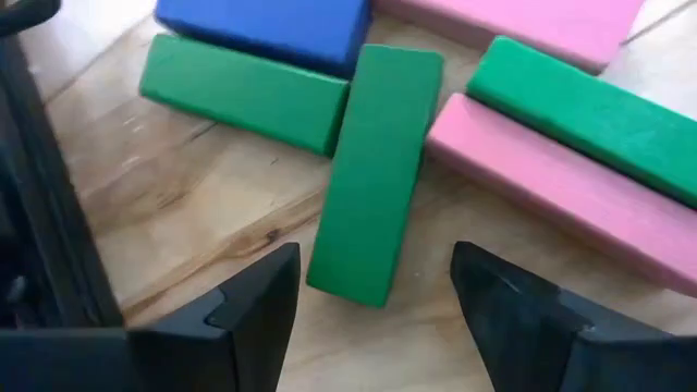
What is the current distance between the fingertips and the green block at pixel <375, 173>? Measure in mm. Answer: Looks like 30 millimetres.
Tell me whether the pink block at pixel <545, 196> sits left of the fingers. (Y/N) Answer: N
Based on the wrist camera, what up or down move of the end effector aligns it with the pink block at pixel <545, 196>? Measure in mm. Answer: I'd say 28 millimetres up.
